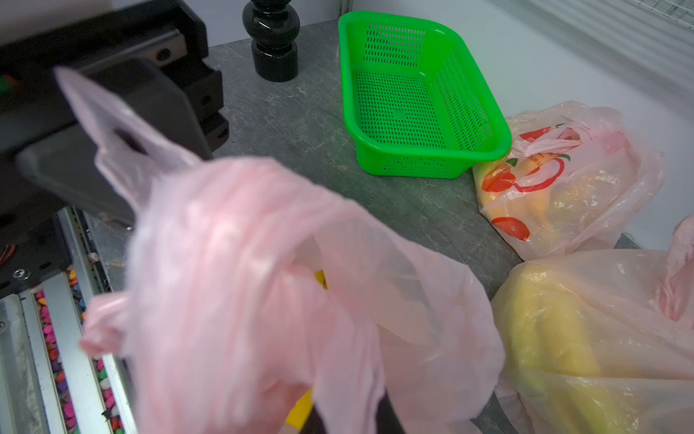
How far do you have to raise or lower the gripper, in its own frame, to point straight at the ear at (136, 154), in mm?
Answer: 70 millimeters up.
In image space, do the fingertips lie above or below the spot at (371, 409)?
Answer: Above.
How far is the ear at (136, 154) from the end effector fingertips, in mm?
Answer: 93 millimeters.
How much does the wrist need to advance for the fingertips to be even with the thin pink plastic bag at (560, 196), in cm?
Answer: 23.9 centimeters.
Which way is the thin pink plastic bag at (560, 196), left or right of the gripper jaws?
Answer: Right.
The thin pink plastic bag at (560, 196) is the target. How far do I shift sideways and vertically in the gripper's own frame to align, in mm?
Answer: 281 millimeters to the right, then 41 millimeters down.
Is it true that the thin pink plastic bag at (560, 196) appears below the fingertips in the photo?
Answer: No.
